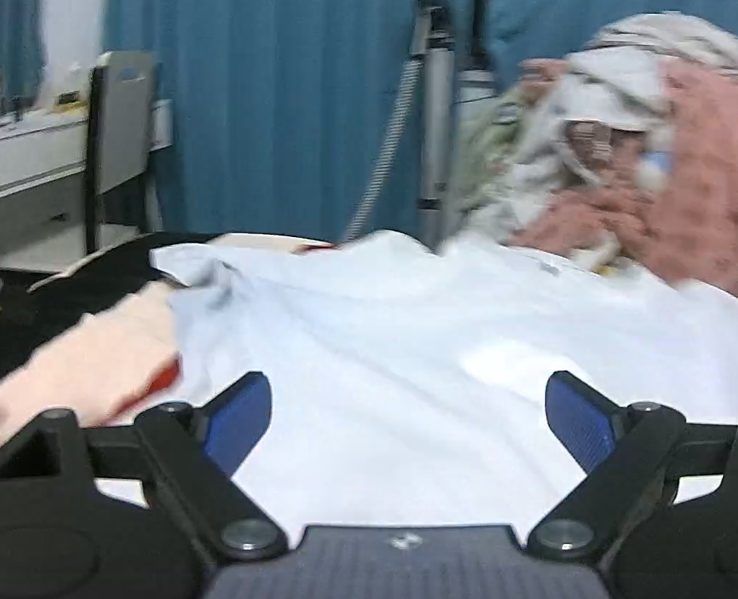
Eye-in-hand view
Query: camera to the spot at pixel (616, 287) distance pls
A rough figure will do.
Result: Maybe 0.5 m.
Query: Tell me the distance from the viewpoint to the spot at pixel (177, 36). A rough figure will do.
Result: Its depth is about 1.6 m.
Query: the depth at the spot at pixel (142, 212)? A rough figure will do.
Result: I'd estimate 1.5 m.
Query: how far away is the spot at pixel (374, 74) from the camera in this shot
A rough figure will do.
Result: Its depth is about 1.5 m.
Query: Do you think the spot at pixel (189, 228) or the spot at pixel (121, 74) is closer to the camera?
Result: Looks like the spot at pixel (121, 74).
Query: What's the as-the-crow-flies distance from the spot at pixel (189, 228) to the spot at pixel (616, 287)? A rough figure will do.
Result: About 1.6 m apart.
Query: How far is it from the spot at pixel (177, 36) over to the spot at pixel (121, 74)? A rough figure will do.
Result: Looks like 0.6 m.
